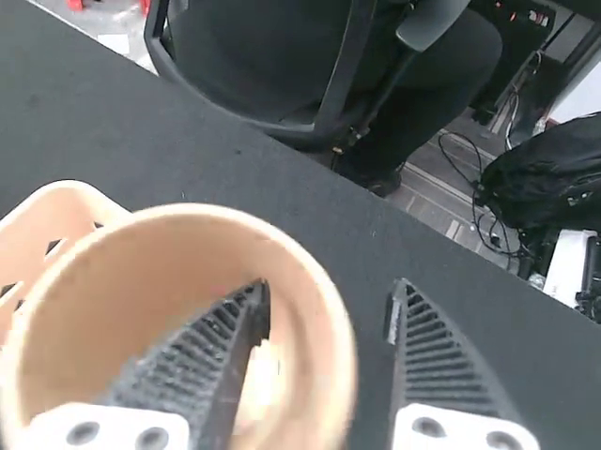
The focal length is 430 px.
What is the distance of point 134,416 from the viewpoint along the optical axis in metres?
0.076

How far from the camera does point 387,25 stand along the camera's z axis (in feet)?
1.787

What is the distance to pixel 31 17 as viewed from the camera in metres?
0.445

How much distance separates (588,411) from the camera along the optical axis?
0.322m

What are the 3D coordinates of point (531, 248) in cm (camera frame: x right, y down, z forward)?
(44.3, 5.5, 80.5)

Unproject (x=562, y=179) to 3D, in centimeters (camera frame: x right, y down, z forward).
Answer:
(45.5, -6.9, 72.8)

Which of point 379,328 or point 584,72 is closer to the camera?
point 379,328

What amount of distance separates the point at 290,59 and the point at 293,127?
0.313ft

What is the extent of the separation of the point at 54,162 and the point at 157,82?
0.124 meters

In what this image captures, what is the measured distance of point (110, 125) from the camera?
1.284 ft

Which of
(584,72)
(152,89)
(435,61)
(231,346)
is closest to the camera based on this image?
(231,346)

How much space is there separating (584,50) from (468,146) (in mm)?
268

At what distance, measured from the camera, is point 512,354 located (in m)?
0.337

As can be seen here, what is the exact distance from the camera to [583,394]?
328mm

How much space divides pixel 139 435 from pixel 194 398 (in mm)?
15

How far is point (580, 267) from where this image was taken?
72.6 centimetres

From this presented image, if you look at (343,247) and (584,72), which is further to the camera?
(584,72)

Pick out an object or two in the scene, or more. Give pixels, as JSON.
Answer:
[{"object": "top cup", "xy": [142, 282]}]
